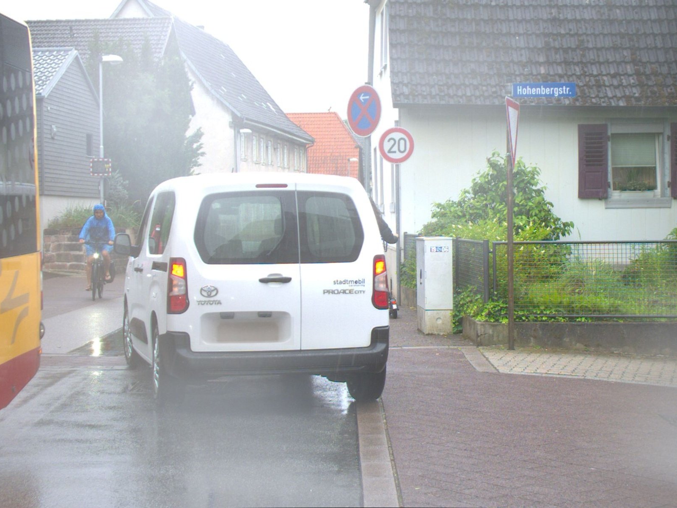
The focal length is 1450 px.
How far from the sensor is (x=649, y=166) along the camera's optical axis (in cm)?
2490

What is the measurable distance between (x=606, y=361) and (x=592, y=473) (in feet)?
18.8

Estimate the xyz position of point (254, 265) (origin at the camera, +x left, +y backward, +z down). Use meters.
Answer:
(0.61, -10.54, 0.08)

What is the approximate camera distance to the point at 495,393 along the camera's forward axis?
1219 cm

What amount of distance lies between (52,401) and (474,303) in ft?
21.6

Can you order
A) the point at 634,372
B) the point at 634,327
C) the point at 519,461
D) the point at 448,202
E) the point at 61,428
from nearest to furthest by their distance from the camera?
the point at 519,461 → the point at 61,428 → the point at 634,372 → the point at 634,327 → the point at 448,202

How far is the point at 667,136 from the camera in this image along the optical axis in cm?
2483

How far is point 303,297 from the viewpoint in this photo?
10579 millimetres

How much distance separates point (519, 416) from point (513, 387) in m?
1.48

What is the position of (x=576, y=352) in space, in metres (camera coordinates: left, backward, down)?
(-2.47, -15.01, 1.01)

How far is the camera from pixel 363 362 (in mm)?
10667

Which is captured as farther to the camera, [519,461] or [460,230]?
[460,230]

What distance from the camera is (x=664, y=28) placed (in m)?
25.5

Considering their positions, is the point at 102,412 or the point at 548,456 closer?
the point at 548,456

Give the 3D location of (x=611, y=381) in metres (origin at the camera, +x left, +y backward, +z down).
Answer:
(-2.48, -13.18, 1.15)

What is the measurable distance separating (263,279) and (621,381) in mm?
4270

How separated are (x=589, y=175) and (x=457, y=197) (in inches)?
90.1

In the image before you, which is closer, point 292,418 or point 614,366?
point 292,418

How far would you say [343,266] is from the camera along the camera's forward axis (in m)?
10.6

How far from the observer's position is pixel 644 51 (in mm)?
25196

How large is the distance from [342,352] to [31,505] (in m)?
3.57

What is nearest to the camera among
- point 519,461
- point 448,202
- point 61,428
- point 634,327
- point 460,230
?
point 519,461

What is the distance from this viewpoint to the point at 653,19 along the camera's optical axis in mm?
25641
